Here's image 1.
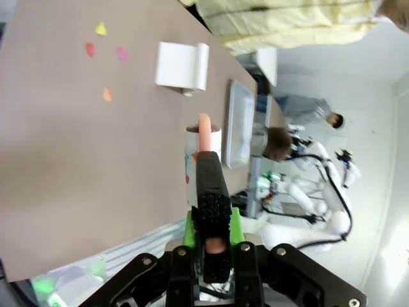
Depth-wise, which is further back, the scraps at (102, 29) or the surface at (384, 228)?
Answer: The more distant is the surface at (384, 228).
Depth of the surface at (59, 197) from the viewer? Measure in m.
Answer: The camera is 0.315 m from the surface at (59, 197).
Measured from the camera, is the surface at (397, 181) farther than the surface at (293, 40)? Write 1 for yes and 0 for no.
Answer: 1
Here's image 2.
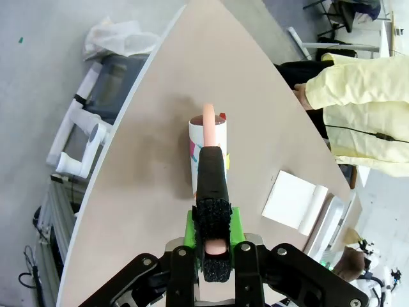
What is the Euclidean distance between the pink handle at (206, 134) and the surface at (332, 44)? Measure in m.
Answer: About 2.285 m, straight-line.
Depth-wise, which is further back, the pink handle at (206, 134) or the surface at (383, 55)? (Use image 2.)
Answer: the surface at (383, 55)
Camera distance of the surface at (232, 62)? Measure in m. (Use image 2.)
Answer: 0.297 m.
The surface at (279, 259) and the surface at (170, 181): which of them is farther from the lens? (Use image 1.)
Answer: That's the surface at (170, 181).
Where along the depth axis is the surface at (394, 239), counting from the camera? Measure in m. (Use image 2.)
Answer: Approximately 2.647 m.
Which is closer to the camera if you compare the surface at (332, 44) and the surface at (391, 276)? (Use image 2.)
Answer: The surface at (391, 276).
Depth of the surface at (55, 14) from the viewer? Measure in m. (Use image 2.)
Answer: The depth is 0.683 m.
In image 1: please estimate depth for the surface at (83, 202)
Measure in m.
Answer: It's roughly 0.363 m from the lens.
